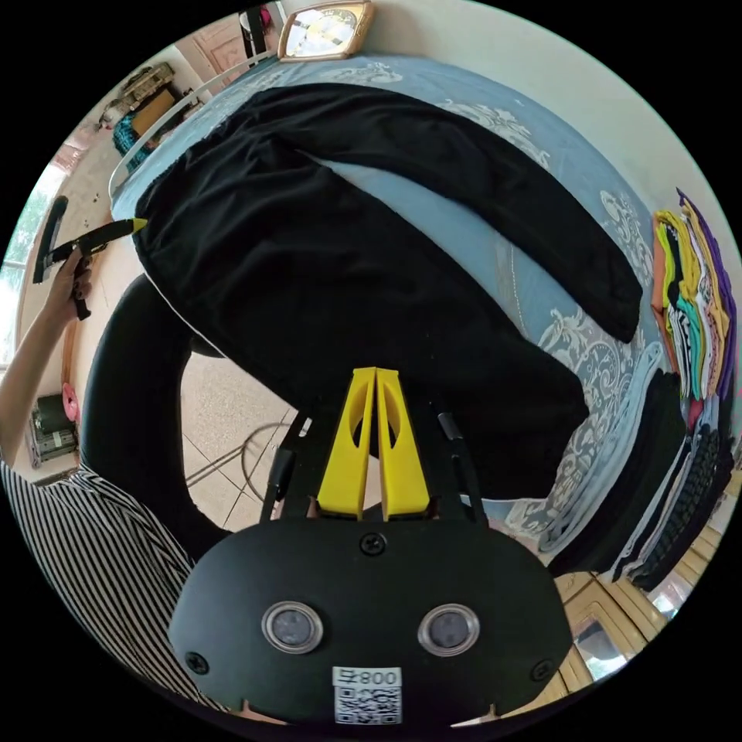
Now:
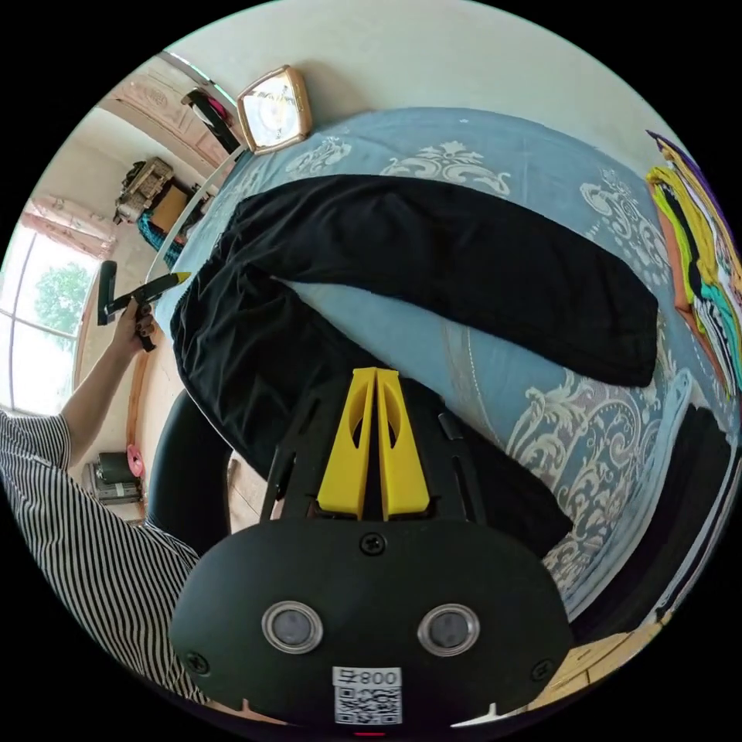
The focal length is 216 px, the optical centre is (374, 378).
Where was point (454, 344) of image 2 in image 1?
[501, 254]
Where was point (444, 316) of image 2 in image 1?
[493, 229]
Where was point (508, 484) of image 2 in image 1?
[541, 386]
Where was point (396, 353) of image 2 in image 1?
[447, 244]
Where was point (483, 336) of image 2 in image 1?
[523, 257]
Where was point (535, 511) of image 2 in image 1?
[557, 416]
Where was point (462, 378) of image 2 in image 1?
[506, 284]
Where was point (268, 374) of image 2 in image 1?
[280, 239]
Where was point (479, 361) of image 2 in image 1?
[519, 275]
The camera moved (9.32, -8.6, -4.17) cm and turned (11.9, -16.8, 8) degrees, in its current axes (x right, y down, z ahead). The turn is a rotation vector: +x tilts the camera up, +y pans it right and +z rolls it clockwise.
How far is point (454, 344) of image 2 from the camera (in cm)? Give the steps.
Match in image 1: (501, 254)
Lens distortion: too large to triangulate
Depth by eye: about 21.5 cm
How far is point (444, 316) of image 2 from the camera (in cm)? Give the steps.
Match in image 1: (493, 229)
Lens distortion: too large to triangulate
Depth by eye: about 22.0 cm
